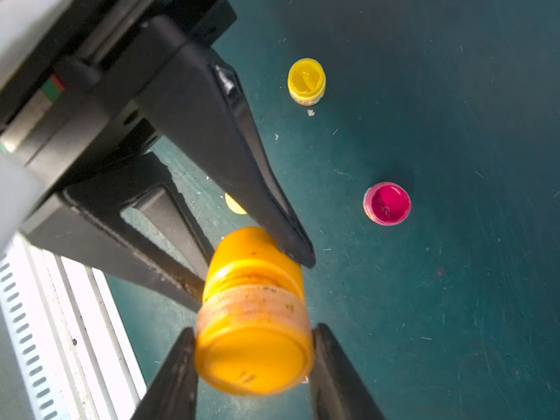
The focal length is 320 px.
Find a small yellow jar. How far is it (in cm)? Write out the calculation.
Position in the image: (255, 344)
Edges: (199, 311), (306, 311)
Size in pixels = 306 - 199 = 107 px
Physical size ≈ 3.1 cm
Depth = focal length * physical size / size in pixels = 320 * 3.1 / 107 = 9.3 cm
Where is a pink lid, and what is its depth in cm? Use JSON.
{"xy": [388, 203], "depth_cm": 26.8}
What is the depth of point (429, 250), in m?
0.272
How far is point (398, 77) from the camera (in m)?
0.291
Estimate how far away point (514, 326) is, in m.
0.253
